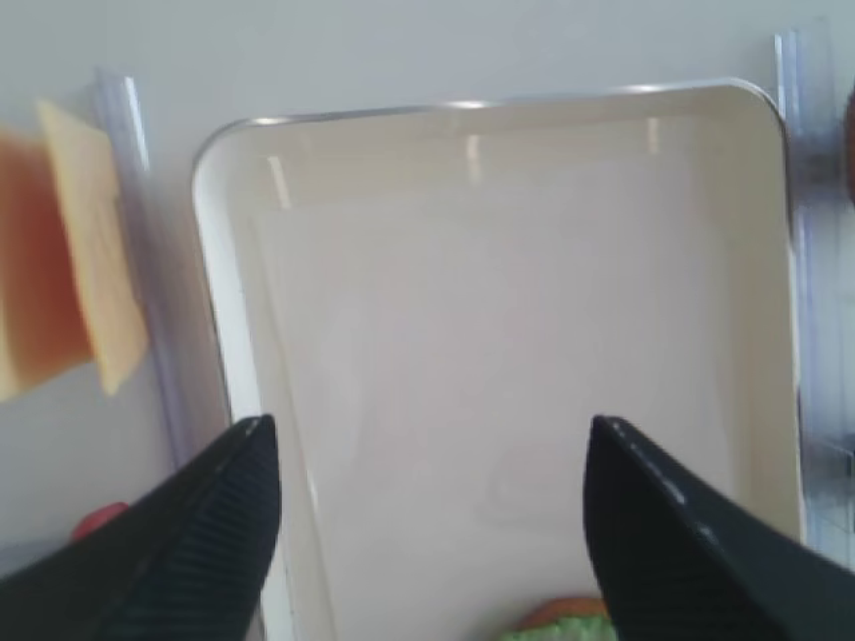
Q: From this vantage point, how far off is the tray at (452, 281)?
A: About 0.296 m.
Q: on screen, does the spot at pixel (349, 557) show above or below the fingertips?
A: Below.
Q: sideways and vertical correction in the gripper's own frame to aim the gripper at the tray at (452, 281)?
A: 0.011 m right, 0.033 m down.
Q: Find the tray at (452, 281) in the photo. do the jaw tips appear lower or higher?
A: Lower.
